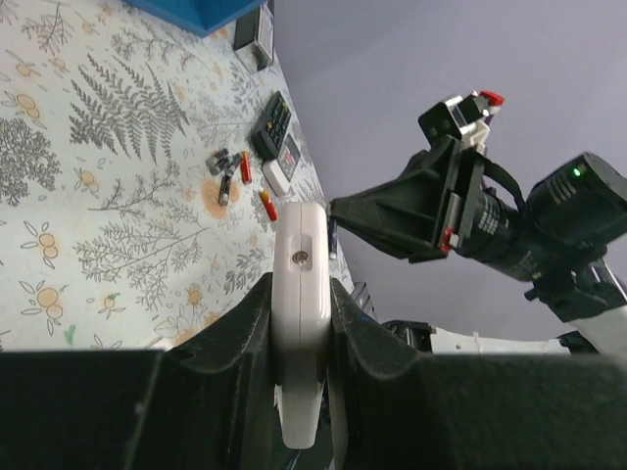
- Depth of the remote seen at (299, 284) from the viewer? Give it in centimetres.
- approx. 10 cm
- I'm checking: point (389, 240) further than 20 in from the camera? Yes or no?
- no
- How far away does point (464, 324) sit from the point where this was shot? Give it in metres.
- approx. 0.79 m
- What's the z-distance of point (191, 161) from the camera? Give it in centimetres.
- approx. 40 cm
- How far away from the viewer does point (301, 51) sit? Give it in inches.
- approx. 30 in
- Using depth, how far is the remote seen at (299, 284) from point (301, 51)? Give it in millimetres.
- approx. 771 mm
